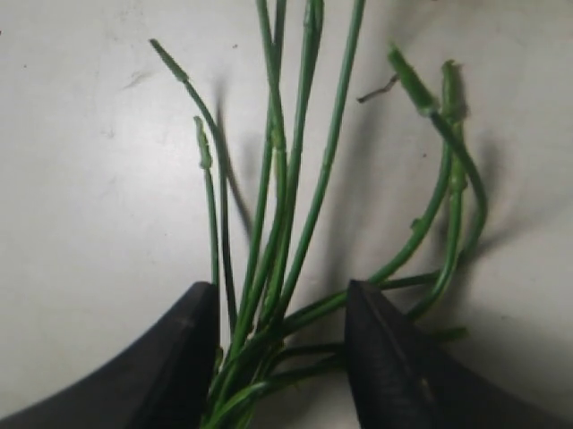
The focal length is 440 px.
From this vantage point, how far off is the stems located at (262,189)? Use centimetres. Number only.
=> 15.4
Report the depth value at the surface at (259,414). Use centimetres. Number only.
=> 15.7
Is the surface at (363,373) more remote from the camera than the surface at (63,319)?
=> no
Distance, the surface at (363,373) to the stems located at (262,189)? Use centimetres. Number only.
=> 7.4
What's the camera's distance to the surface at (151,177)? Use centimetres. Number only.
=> 18.3
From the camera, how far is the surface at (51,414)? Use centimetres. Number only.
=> 6.1
